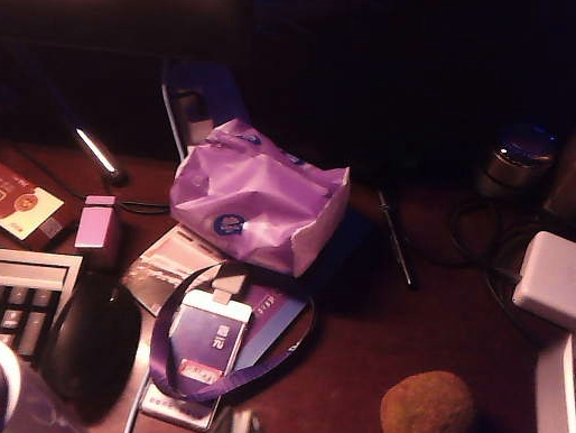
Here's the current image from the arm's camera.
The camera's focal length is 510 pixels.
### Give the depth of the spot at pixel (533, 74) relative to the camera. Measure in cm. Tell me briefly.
Estimated at 65.9 cm.

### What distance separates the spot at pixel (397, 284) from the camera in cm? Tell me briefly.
About 47.8 cm.

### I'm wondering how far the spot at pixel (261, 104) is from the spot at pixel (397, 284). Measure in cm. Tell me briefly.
roughly 27.1 cm

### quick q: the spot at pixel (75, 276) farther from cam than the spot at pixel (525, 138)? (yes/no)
No.

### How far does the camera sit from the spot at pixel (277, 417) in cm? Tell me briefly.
Roughly 40.5 cm.

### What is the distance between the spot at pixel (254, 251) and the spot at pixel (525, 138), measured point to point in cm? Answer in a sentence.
I get 29.2 cm.

